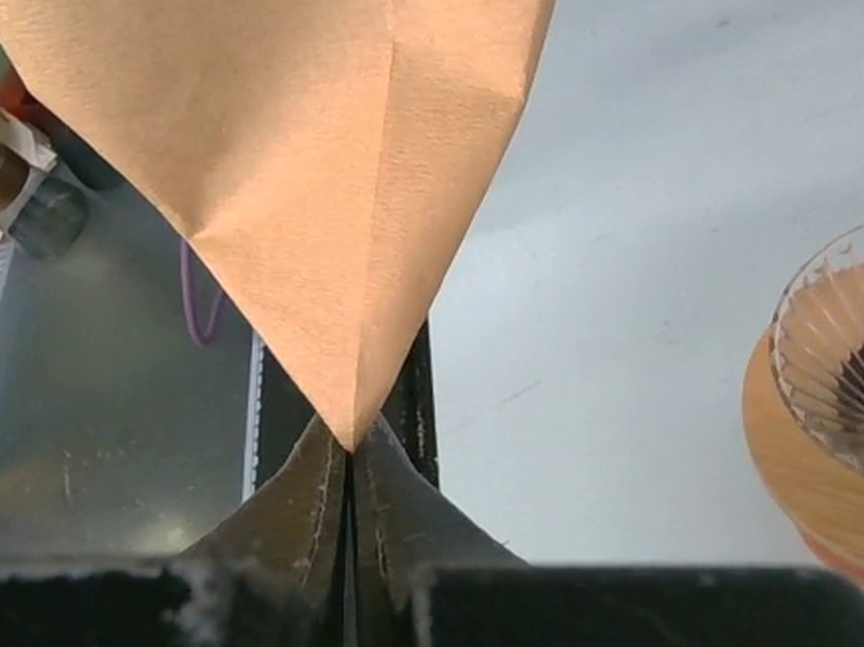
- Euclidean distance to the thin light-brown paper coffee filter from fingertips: 0.069 m
